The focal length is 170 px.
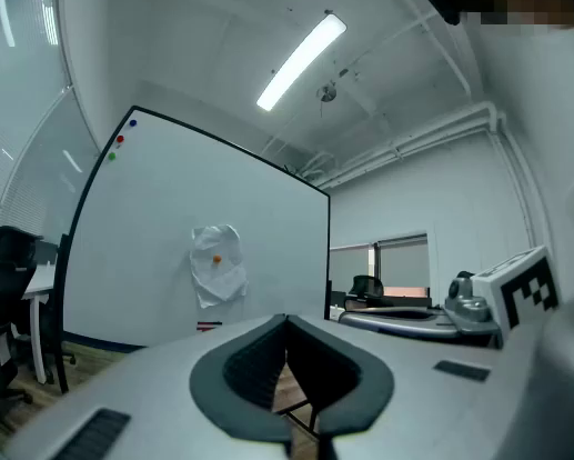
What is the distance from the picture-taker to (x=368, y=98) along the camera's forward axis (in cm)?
186.4

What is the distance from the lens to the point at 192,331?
499 millimetres

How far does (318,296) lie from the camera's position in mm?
903

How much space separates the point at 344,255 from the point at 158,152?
2750 millimetres

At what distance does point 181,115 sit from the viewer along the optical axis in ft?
7.006

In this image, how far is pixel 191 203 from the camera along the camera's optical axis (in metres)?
0.586

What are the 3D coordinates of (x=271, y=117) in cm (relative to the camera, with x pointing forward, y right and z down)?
(233.3, -23.7, -176.3)

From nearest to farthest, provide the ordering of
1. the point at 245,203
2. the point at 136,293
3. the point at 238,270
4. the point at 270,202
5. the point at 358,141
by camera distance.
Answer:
the point at 136,293
the point at 238,270
the point at 245,203
the point at 270,202
the point at 358,141

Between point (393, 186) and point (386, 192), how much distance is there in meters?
0.138

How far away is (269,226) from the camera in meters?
0.786

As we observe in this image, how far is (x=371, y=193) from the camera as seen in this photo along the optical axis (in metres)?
2.478

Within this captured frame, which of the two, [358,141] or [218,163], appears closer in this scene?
[218,163]

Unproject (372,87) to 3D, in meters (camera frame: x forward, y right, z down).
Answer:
(1.746, 1.168, -1.952)

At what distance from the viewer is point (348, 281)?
100.46 inches

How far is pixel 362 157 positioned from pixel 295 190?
1.987m

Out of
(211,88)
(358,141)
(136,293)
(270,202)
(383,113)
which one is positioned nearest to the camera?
(136,293)

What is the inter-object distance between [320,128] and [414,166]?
155.1 cm

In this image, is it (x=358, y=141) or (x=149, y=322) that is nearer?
(x=149, y=322)

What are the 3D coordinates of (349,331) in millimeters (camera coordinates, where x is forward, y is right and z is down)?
(78, 33, 54)

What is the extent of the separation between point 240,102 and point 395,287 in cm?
338.7

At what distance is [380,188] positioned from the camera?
2.364 meters

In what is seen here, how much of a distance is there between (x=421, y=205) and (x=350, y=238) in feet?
3.842
